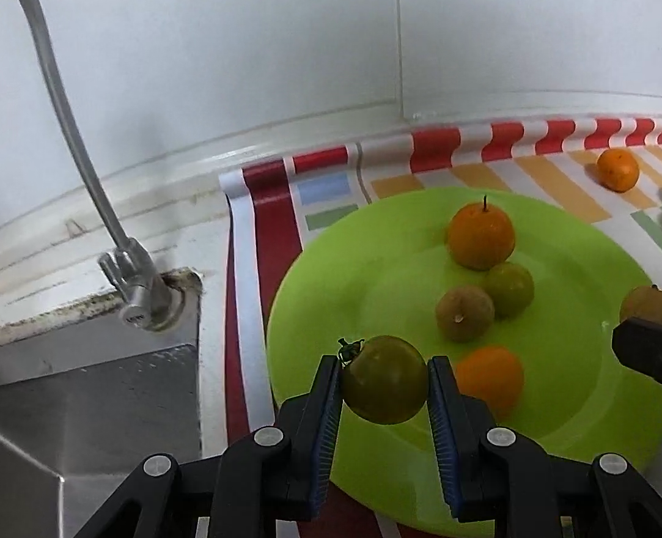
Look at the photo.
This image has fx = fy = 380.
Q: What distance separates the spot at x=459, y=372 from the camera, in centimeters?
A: Somewhere near 14.2 centimeters.
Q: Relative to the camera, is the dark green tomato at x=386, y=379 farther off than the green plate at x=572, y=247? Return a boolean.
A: False
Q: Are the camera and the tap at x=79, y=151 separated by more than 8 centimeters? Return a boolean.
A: True
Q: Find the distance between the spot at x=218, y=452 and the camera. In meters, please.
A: Looks like 0.161 meters.
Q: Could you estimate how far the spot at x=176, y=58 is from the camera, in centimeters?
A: Around 22.9 centimeters.
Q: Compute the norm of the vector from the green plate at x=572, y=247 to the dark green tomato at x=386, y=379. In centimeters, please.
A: Somewhere around 17.4 centimeters.
